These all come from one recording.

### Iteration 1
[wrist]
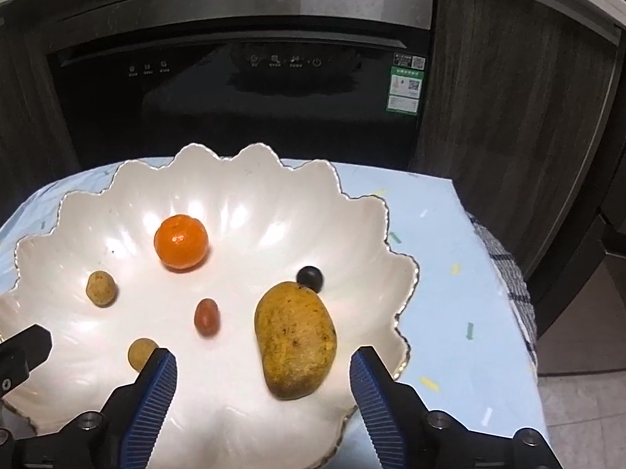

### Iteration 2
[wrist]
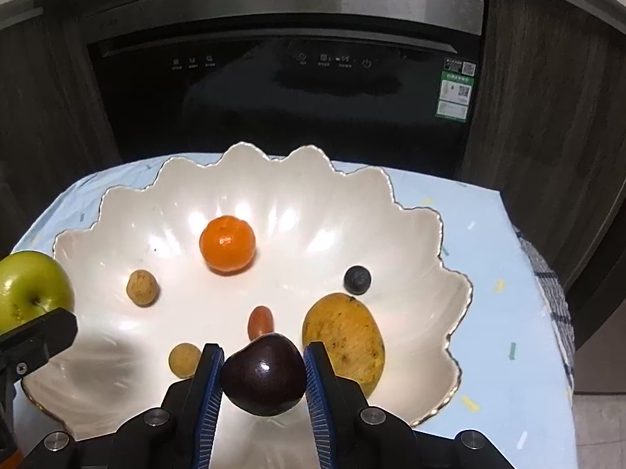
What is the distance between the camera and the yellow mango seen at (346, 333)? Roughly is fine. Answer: Roughly 19 cm.
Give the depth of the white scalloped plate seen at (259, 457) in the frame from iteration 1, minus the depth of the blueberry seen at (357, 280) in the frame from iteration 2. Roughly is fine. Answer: -9 cm.
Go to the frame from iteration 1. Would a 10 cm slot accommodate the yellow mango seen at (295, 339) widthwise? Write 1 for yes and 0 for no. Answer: 1
